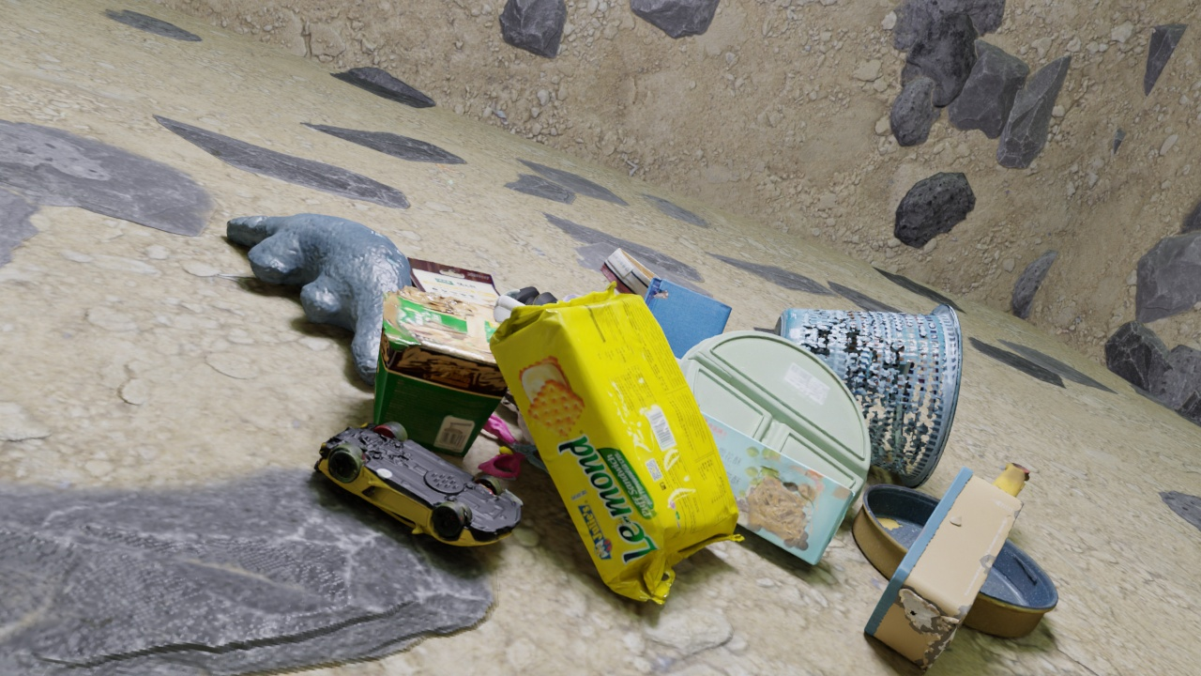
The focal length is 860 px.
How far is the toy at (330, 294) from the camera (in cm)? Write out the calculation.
Endpoints: (227, 223), (377, 368)
Actual size ~ 21.7 cm
Size in pixels = sqrt((377 - 227)**2 + (368 - 223)**2) = 209 px
Distance = focal length * actual size / size in pixels = 860 * 21.7 / 209 = 89.3 cm
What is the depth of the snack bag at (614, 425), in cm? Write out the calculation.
Endpoints: (521, 306), (663, 602)
Actual size ~ 25.8 cm
Size in pixels = sqrt((663 - 521)**2 + (602 - 306)**2) = 328 px
Distance = focal length * actual size / size in pixels = 860 * 25.8 / 328 = 67.6 cm
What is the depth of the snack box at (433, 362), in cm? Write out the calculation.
Endpoints: (440, 295), (440, 452)
Actual size ~ 13.2 cm
Size in pixels = 452 - 295 = 157 px
Distance = focal length * actual size / size in pixels = 860 * 13.2 / 157 = 72.3 cm
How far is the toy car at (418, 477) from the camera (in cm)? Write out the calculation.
Endpoints: (332, 436), (507, 535)
Actual size ~ 14.3 cm
Size in pixels = sqrt((507 - 332)**2 + (535 - 436)**2) = 201 px
Distance = focal length * actual size / size in pixels = 860 * 14.3 / 201 = 61.2 cm
